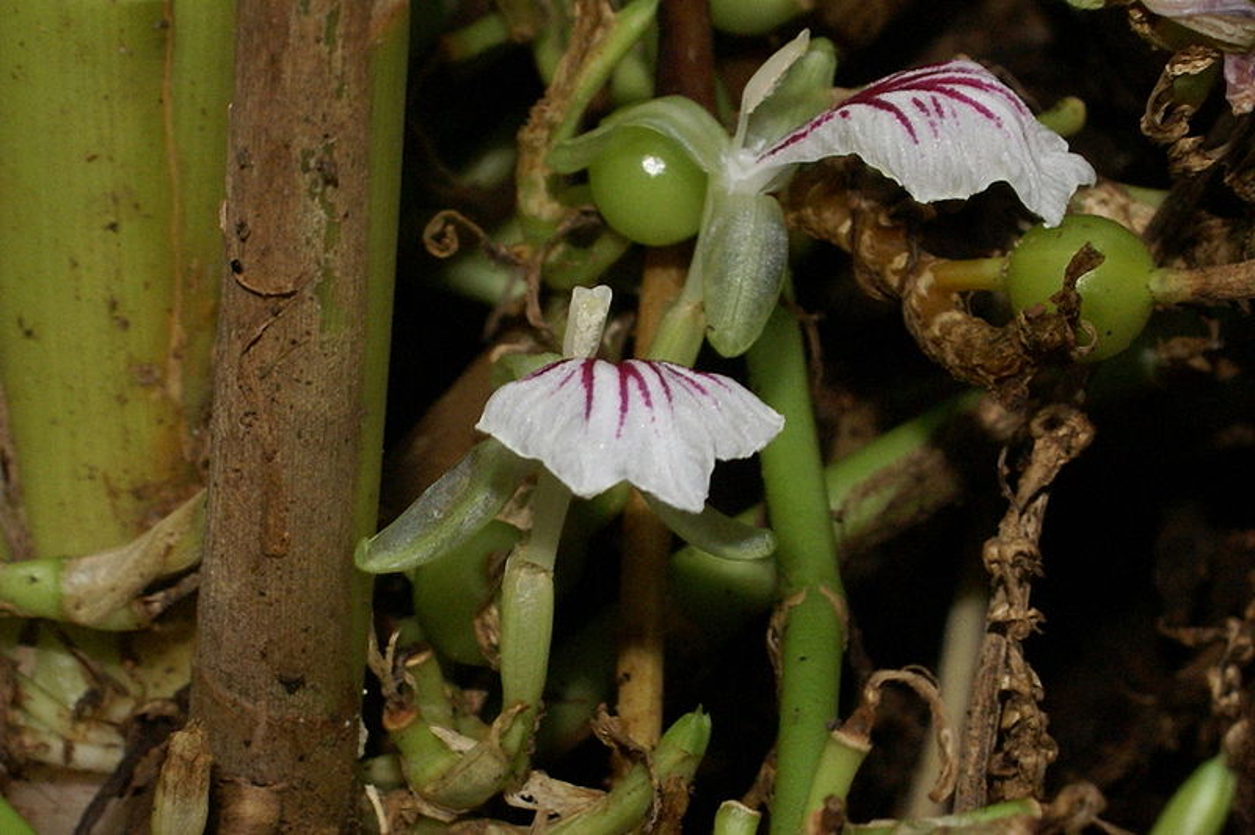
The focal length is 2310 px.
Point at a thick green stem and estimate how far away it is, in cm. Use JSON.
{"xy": [529, 612], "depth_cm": 15.6}
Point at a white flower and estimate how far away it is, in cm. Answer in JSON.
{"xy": [932, 140], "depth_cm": 15.1}
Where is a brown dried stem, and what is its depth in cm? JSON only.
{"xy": [1011, 622], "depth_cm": 17.1}
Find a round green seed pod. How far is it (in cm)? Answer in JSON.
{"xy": [1095, 288], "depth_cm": 15.7}
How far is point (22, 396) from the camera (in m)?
0.181
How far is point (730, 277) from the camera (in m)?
0.166
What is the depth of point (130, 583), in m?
0.174
